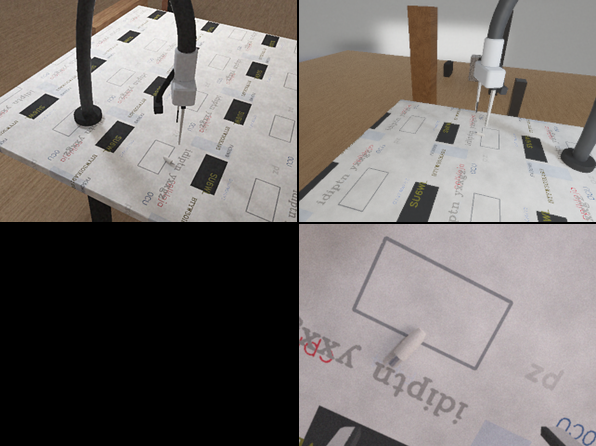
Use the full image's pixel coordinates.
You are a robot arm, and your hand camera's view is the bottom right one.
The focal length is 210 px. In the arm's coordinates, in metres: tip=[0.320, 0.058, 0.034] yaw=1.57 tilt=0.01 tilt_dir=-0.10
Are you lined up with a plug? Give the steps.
Plug: pixel (408, 346)
Where the gripper would land: (439, 368)
Error right in the image ≈ -0.025 m
Error up in the image ≈ 0.021 m
Image right, in the arm's axes = (cos(yaw), sin(yaw)) = (cos(1.57), sin(1.57)) = (0.001, 1.000)
Image up, in the arm's axes = (-sin(yaw), cos(yaw)) = (-1.000, 0.001)
Move = error right × image right + error up × image up = -0.025 × (0.001, 1.000) + 0.021 × (-1.000, 0.001) = (-0.021, -0.025) m
New position = tip + move = (0.320, 0.058) + (-0.021, -0.025) = (0.299, 0.033) m
Length of the move = √((-0.021)² + (-0.025)²) = 0.033 m
Lined up (within 0.02 m)? 0.033 ≥ 0.02, so no
